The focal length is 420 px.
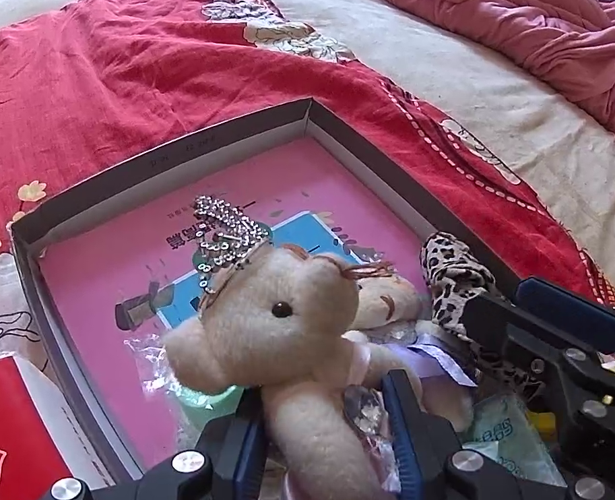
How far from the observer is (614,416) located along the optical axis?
77 mm

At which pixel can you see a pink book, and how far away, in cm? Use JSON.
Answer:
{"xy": [98, 291], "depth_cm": 20.4}

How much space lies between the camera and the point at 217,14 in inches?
17.18

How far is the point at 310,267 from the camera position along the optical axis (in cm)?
9.9

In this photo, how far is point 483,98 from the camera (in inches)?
16.32

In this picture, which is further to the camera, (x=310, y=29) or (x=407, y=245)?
(x=310, y=29)

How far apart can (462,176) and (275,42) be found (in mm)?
254

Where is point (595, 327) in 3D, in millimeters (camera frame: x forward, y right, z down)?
(141, 121, 31)

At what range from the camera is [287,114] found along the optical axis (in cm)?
29.1

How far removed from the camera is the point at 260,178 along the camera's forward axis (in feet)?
0.897

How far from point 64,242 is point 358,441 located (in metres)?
0.204

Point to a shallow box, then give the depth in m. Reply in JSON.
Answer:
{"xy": [173, 156], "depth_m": 0.248}

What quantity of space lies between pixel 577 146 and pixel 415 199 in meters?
0.307

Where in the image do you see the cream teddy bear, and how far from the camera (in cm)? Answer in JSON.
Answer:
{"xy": [281, 331], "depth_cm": 9.4}

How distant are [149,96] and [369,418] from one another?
0.316 meters

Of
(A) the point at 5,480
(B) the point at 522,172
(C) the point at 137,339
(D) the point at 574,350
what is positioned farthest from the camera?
(B) the point at 522,172

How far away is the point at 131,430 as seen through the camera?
0.168 metres

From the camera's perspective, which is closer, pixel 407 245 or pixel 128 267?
pixel 128 267

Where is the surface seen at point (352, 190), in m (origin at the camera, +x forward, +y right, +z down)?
(0.282, 0.031, -0.041)

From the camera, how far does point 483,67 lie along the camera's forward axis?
47.7cm
